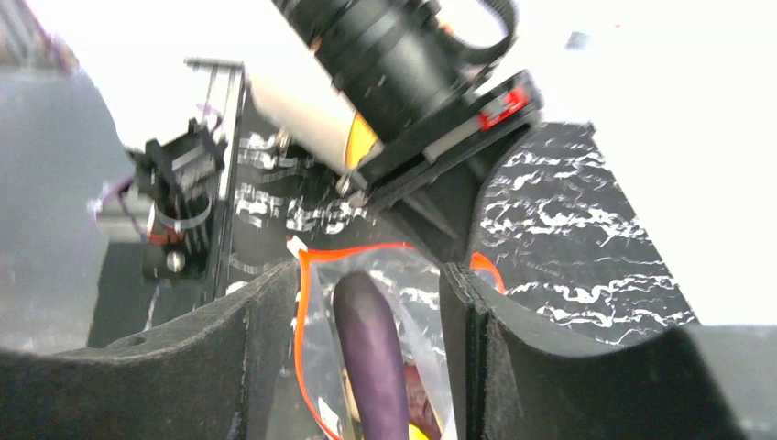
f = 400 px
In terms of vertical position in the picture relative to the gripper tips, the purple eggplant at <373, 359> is further down.
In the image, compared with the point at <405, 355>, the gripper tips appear higher.
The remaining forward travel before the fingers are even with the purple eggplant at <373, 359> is 3.9 cm.
